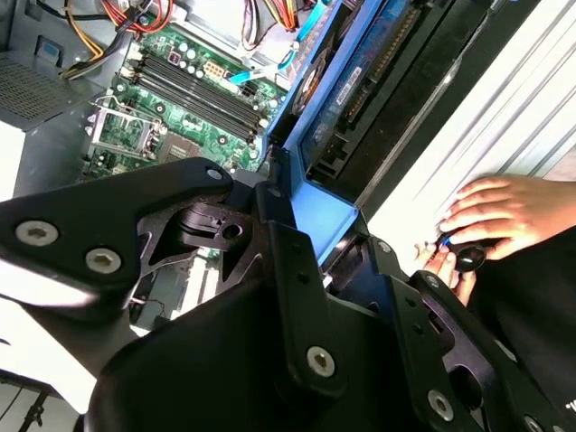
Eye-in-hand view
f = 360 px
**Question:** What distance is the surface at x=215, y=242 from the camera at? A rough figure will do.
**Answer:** 0.11 m.

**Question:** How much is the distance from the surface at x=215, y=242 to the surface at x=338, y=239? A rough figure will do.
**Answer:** 0.05 m.

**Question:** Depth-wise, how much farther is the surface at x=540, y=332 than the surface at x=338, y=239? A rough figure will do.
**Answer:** 0.49 m.

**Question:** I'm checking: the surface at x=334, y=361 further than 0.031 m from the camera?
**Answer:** Yes.

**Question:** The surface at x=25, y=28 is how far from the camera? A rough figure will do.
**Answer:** 0.35 m.

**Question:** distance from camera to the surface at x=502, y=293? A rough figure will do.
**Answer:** 0.69 m.

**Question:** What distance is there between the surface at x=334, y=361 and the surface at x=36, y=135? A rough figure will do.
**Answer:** 0.30 m.

